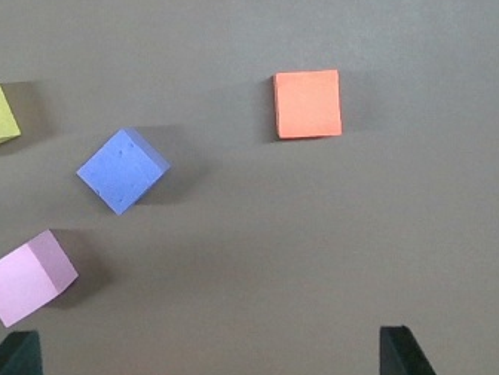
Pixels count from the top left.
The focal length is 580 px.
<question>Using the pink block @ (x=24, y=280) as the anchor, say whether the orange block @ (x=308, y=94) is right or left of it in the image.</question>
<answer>right</answer>
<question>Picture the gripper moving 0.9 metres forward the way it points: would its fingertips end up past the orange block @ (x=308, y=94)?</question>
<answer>yes</answer>
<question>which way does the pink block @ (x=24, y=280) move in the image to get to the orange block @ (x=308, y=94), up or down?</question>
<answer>up</answer>
